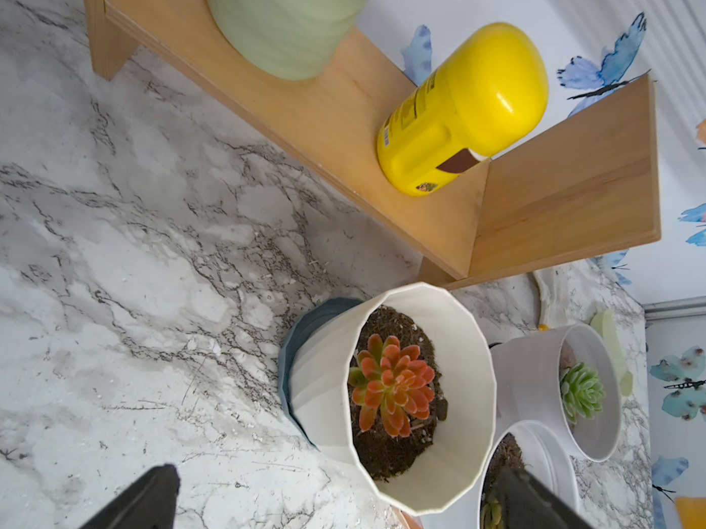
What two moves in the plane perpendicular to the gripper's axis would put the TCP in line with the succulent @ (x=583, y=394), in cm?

Right by 25.3 centimeters / down by 15.8 centimeters.

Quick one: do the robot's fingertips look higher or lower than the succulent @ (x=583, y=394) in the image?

Lower.

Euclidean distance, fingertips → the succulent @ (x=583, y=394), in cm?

36.2 centimeters.

